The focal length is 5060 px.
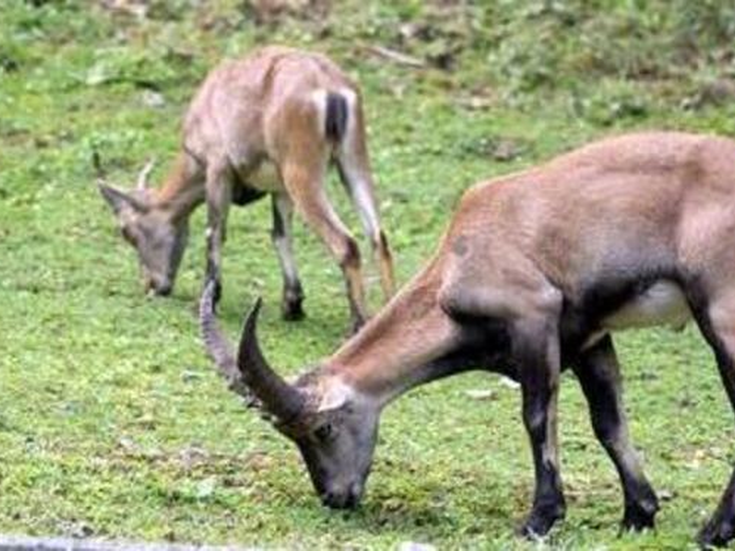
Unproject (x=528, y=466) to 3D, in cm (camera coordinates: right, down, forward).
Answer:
(67, 79, 2098)

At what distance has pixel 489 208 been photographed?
61.5ft

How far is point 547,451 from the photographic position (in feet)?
60.7

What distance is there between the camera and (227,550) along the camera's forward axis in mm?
15316

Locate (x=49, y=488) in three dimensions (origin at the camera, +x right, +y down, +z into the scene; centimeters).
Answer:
(-114, 76, 1807)

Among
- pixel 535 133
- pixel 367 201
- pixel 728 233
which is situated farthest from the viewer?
pixel 535 133

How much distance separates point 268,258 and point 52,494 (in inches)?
489

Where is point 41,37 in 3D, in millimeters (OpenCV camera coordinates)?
(-2447, -1788, 38049)

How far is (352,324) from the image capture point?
26564 mm

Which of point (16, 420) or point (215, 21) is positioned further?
point (215, 21)

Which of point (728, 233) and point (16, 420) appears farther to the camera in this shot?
point (16, 420)

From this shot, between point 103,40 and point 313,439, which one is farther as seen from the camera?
point 103,40

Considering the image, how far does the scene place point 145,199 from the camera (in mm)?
29431

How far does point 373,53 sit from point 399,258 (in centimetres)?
781

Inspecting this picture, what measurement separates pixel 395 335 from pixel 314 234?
10.7 metres

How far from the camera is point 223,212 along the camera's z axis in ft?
91.9

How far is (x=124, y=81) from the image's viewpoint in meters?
36.6

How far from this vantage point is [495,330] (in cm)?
1845

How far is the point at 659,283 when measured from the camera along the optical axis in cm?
1807

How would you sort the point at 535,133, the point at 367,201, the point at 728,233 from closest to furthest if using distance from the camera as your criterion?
the point at 728,233 < the point at 367,201 < the point at 535,133

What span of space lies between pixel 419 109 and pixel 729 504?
17.8 m

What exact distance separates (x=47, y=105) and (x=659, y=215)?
18.1 meters

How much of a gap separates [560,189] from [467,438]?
139 inches
